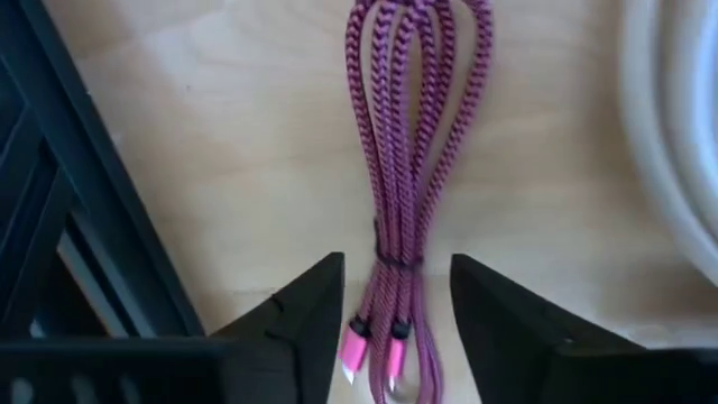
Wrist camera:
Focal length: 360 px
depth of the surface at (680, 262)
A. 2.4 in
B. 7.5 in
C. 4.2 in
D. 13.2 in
C. 4.2 in

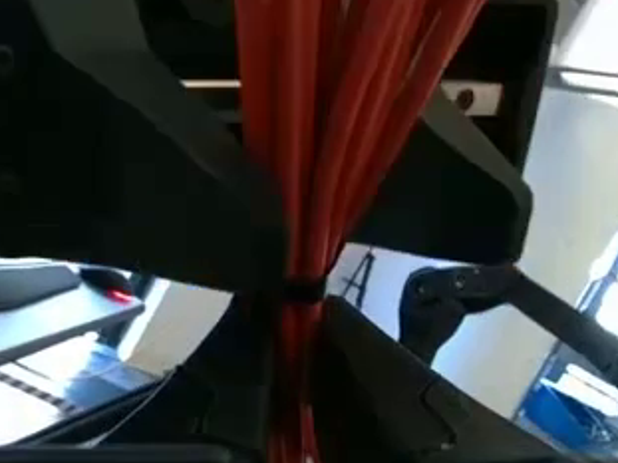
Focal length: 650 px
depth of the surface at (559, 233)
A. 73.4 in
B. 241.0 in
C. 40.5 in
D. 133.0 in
D. 133.0 in

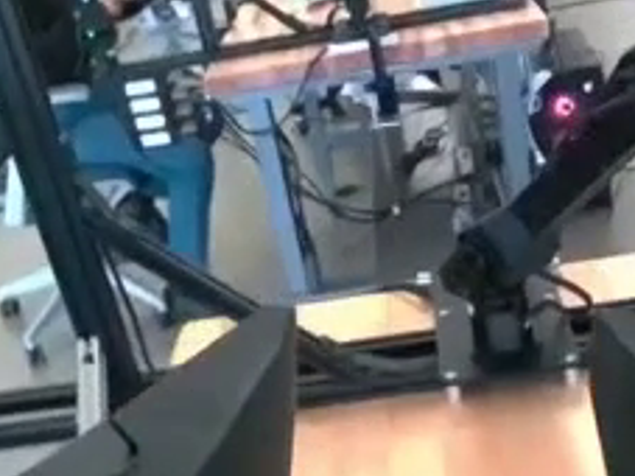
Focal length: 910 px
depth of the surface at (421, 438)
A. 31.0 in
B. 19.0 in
A. 31.0 in

